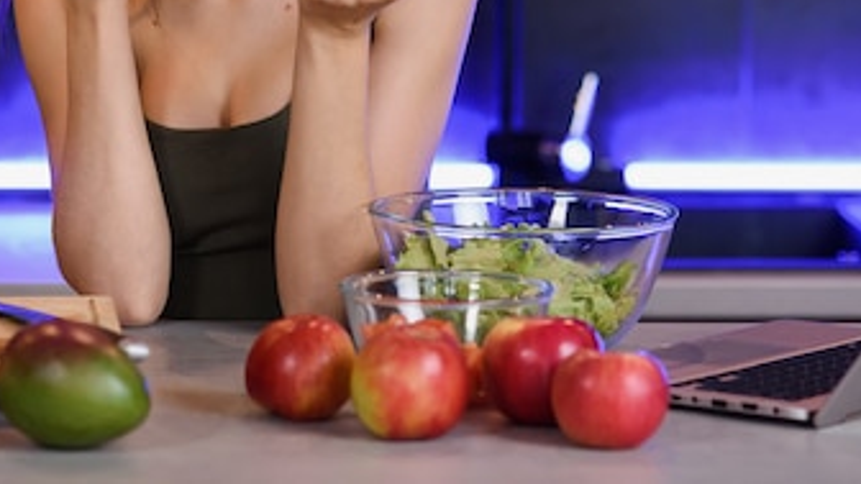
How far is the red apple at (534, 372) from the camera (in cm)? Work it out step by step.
Opposite edges: (483, 347), (602, 346)
True size ≈ 8.7 cm
Apparent size = √((602 - 483)² + (347 - 346)²) = 119 px
Focal length ≈ 2140 px
Depth = focal length · true size / apparent size = 2140 · 8.7 / 119 = 156.5 cm
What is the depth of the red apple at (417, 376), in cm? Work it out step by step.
Opposite edges: (350, 385), (470, 385)
True size ≈ 8.6 cm
Apparent size = 470 - 350 = 120 px
Depth = focal length · true size / apparent size = 2140 · 8.6 / 120 = 153.4 cm
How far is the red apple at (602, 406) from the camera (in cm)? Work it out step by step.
Opposite edges: (550, 400), (669, 400)
True size ≈ 8.4 cm
Apparent size = 669 - 550 = 119 px
Depth = focal length · true size / apparent size = 2140 · 8.4 / 119 = 151.1 cm
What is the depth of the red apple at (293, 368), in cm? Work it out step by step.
Opposite edges: (244, 367), (352, 367)
True size ≈ 7.9 cm
Apparent size = 352 - 244 = 108 px
Depth = focal length · true size / apparent size = 2140 · 7.9 / 108 = 156.5 cm
